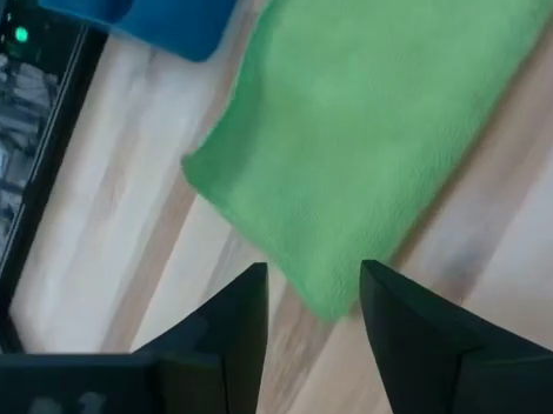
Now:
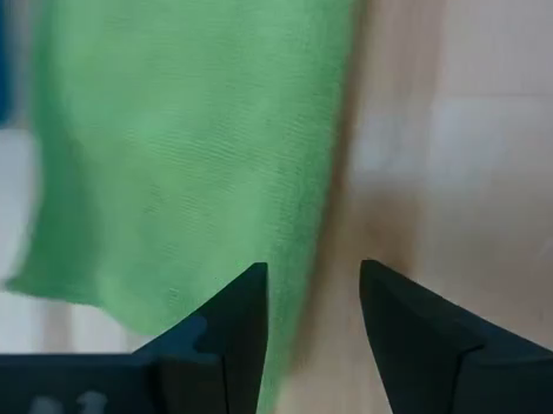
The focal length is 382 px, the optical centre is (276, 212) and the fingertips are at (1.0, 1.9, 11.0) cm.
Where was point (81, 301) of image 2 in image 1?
[211, 199]
